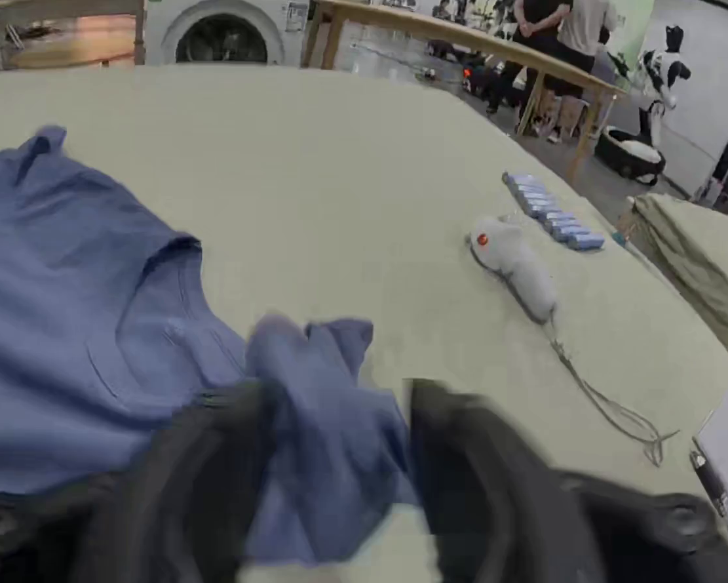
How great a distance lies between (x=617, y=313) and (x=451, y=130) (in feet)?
1.573

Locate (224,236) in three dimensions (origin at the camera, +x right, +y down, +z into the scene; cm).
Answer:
(-12.6, -4.7, 31.8)

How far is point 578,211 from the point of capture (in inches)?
21.09

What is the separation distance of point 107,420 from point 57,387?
0.120 ft

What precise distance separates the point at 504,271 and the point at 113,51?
1.744 m

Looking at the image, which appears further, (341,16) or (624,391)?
(341,16)

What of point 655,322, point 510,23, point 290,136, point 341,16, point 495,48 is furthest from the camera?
point 510,23

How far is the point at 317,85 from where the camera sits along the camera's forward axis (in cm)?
71.8

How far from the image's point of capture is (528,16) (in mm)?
2362

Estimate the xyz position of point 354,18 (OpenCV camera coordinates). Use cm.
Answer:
(-2.3, -99.4, 111.4)

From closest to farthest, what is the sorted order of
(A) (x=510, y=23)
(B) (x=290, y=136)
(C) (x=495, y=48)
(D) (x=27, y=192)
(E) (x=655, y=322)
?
(D) (x=27, y=192) < (E) (x=655, y=322) < (B) (x=290, y=136) < (C) (x=495, y=48) < (A) (x=510, y=23)

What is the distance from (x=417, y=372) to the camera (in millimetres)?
265

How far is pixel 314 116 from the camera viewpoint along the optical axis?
572 millimetres

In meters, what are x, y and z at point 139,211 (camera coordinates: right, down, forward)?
(-0.196, -0.063, 0.280)

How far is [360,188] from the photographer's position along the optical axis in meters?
0.429

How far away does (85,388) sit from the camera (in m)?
0.174

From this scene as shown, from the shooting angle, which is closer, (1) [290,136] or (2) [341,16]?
(1) [290,136]

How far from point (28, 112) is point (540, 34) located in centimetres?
339.6

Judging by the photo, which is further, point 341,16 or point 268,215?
point 341,16

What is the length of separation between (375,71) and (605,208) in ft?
9.863

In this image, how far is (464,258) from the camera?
1.229 ft

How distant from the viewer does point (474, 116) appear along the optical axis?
2.653 ft

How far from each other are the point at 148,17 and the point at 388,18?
35.16 inches
